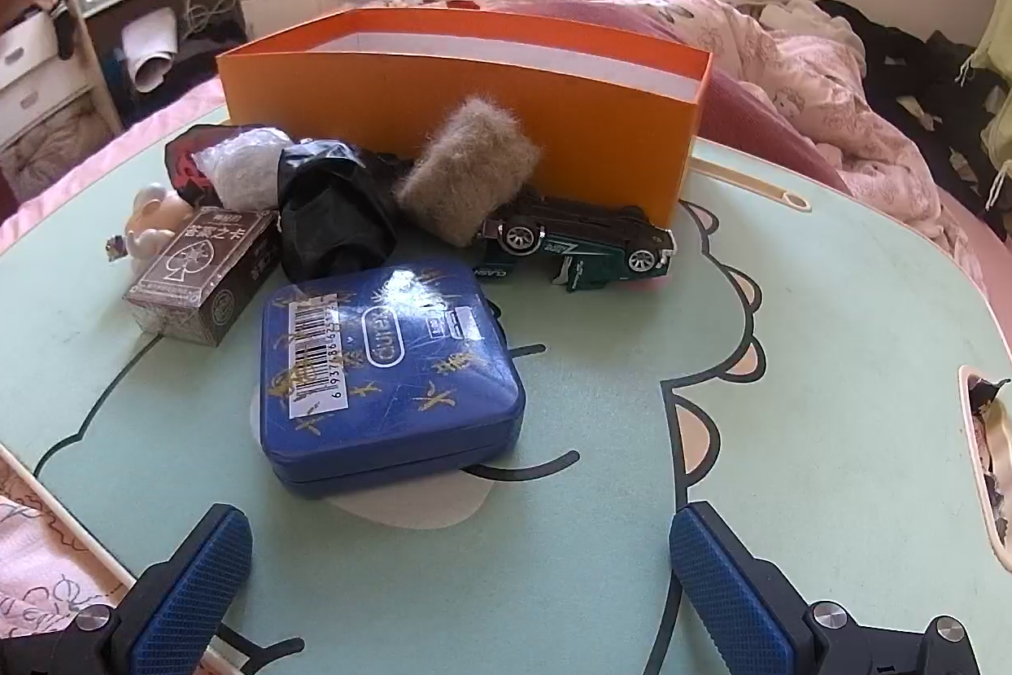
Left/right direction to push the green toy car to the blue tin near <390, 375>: left.
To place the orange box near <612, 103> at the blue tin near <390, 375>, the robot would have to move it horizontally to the left in the image.
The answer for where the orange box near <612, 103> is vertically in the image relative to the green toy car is up.
